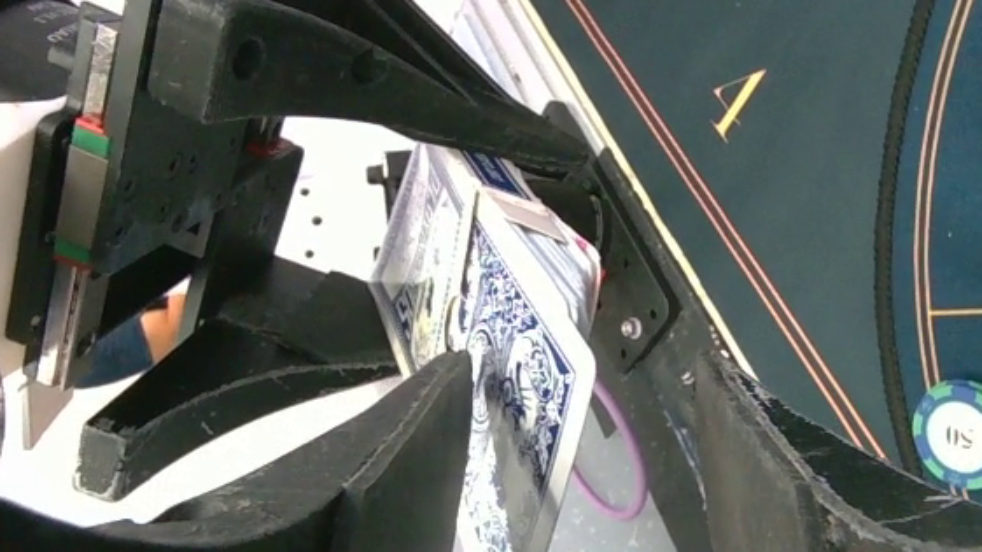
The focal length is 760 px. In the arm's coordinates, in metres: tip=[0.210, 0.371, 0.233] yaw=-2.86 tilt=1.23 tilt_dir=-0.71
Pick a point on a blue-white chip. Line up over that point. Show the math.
Blue-white chip: at (965, 433)
Going straight down, the gripper lands at: (574, 407)
Error right in the image ≈ -0.041 m (measured in the arm's xy plane; from this camera angle, the point appears right of the landing spot)
Error up in the image ≈ -0.023 m
Image right, in the arm's axes = (cos(yaw), sin(yaw)) = (cos(-2.86), sin(-2.86)) = (-0.961, -0.278)
Image up, in the arm's axes = (-sin(yaw), cos(yaw)) = (0.278, -0.961)
Move = error right * image right + error up * image up = -0.041 * (-0.961, -0.278) + (-0.023) * (0.278, -0.961) = (0.033, 0.034) m
Target = tip + move = (0.210, 0.371) + (0.033, 0.034) = (0.243, 0.405) m
Length of the move = sqrt(0.033^2 + 0.034^2) = 0.047 m
Already lined up (within 0.02 m)? 0.047 >= 0.02, so no
